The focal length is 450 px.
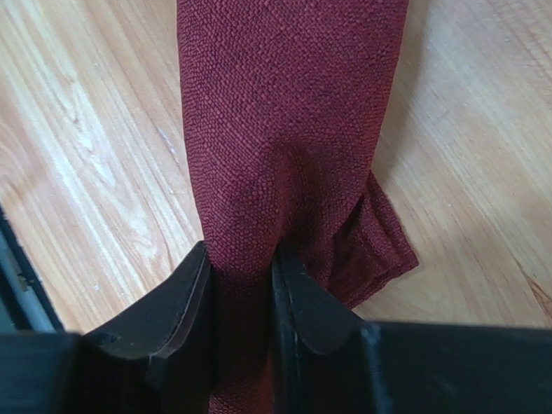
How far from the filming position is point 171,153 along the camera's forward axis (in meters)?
0.177

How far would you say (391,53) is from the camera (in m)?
0.118

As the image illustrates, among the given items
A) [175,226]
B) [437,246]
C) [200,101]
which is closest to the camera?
[200,101]

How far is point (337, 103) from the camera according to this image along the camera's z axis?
117 mm

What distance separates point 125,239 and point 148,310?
117 millimetres

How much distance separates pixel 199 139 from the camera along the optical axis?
11.9cm

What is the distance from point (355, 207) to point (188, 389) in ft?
0.251

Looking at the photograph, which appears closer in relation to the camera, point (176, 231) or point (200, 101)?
point (200, 101)

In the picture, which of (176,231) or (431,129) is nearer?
(431,129)

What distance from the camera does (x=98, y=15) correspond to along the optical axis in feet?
0.591

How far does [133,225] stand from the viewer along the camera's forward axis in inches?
7.60

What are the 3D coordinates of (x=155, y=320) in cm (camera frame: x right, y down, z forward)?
(-2.2, 2.1, 8.2)

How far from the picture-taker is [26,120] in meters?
0.212

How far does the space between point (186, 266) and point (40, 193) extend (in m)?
0.140

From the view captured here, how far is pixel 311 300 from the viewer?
95 mm

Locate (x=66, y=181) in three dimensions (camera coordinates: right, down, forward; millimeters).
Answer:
(-100, -12, 207)

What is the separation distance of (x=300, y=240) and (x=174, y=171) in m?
0.071

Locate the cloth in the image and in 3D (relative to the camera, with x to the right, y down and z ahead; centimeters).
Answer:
(288, 97), at (0.3, -2.8, 11.5)
